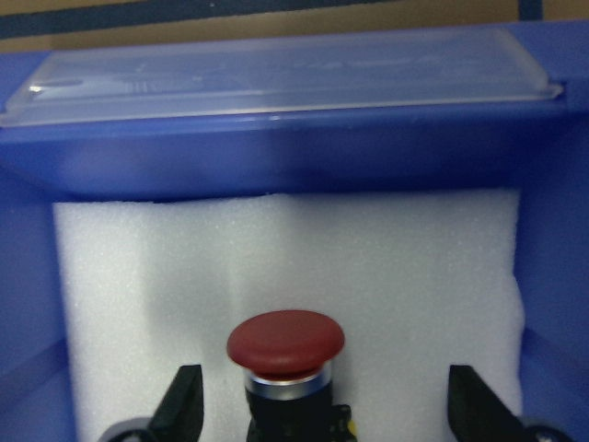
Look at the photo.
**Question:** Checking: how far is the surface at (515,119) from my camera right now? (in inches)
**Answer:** 5.1 inches

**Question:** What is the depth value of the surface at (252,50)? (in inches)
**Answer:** 6.5 inches

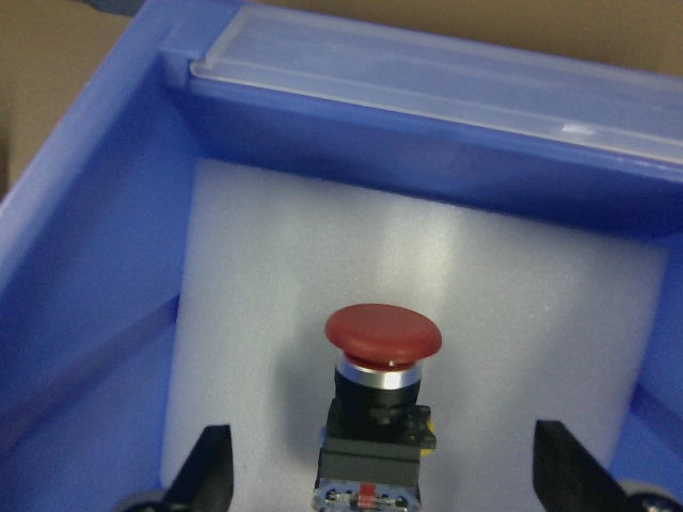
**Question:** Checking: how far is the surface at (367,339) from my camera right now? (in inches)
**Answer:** 6.5 inches

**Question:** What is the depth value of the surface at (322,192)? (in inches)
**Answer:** 7.6 inches

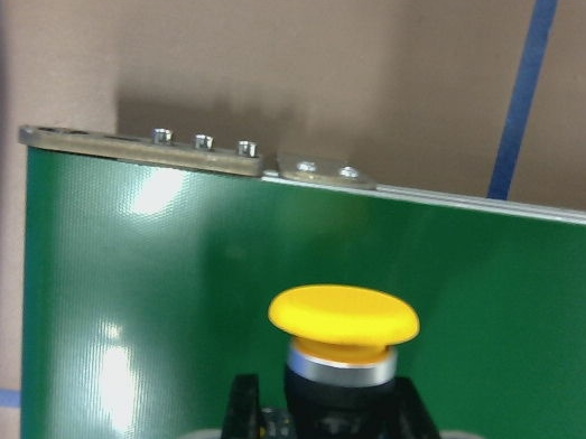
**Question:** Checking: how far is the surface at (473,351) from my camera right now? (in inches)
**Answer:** 7.4 inches

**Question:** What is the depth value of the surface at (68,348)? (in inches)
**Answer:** 7.2 inches

